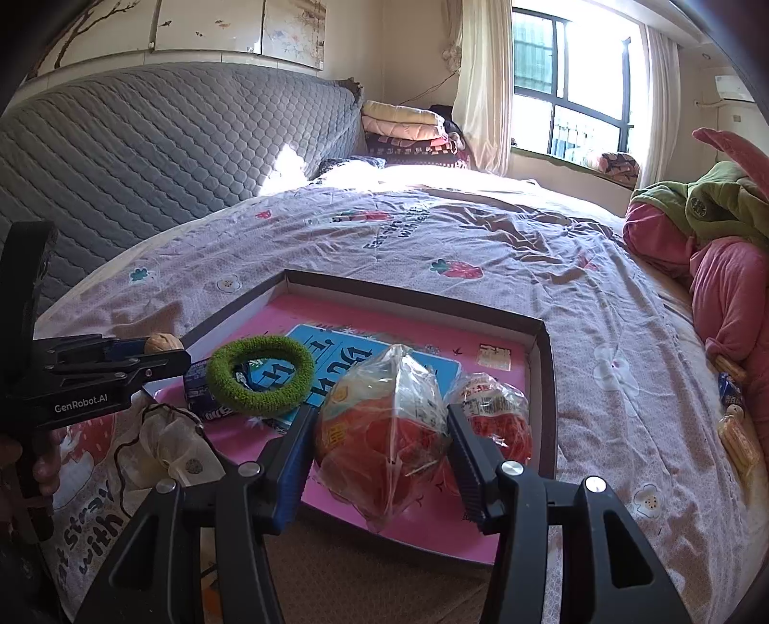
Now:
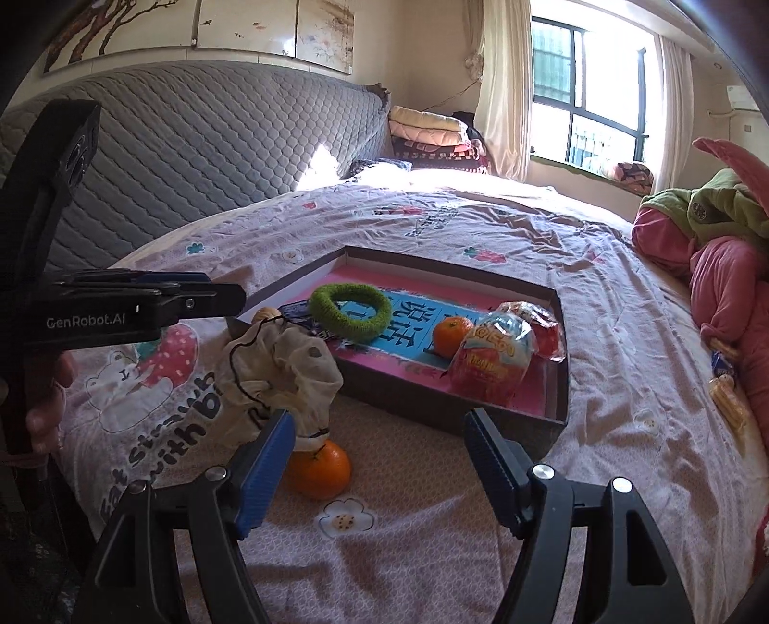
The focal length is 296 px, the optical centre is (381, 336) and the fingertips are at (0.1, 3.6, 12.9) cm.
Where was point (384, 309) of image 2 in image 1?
[303, 370]
